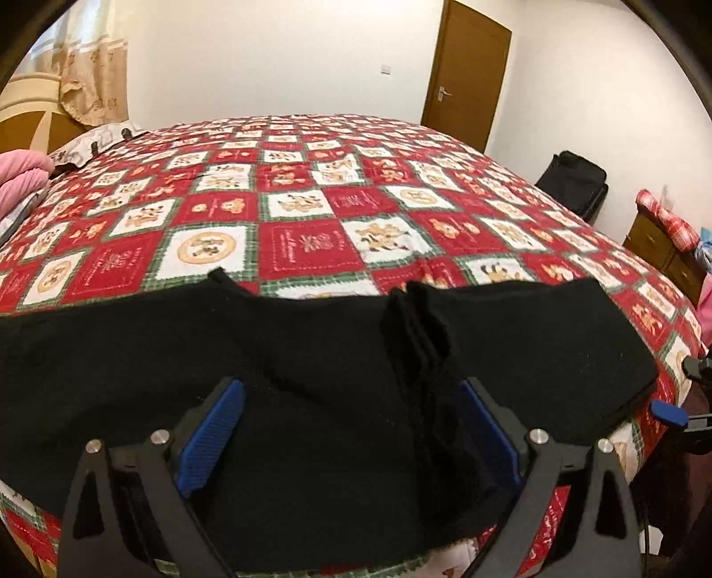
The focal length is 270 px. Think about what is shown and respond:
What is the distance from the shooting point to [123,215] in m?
0.247

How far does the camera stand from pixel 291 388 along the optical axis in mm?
124

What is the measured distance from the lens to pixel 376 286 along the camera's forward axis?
0.685 feet

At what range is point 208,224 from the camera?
24.0cm

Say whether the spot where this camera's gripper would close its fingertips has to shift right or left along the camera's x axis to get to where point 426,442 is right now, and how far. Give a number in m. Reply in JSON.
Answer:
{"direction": "right", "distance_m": 0.037}

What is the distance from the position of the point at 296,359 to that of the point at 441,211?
0.284m

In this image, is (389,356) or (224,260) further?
(224,260)

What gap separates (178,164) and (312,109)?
6.206 feet

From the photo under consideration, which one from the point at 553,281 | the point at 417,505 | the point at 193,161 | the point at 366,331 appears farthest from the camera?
the point at 193,161

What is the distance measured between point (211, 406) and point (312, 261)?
0.508 feet

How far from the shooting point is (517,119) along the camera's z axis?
6.201 feet

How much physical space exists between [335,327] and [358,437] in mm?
61

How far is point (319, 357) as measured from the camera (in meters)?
0.136

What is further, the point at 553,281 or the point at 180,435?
the point at 553,281

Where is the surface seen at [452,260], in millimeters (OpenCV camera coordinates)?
(98, -40, 240)

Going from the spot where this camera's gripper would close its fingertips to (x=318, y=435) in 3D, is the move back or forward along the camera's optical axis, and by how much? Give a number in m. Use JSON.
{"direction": "back", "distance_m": 0.020}

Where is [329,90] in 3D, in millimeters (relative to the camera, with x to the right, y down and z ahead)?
(-150, -1721, 1698)

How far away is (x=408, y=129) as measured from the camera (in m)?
0.958

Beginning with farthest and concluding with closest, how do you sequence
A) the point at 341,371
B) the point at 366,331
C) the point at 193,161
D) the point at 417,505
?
the point at 193,161, the point at 366,331, the point at 341,371, the point at 417,505

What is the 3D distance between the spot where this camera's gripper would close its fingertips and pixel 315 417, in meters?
0.027

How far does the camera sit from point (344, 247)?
0.800 feet

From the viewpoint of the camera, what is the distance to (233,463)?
3.69 inches

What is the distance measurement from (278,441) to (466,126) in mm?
3038

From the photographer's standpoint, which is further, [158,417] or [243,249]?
[243,249]

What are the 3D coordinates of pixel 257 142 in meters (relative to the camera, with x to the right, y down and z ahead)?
(-0.213, -0.381, 0.537)

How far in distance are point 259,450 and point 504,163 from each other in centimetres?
311.6

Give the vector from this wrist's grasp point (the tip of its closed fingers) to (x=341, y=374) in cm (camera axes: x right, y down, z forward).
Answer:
(-0.3, 0.0, 0.1)
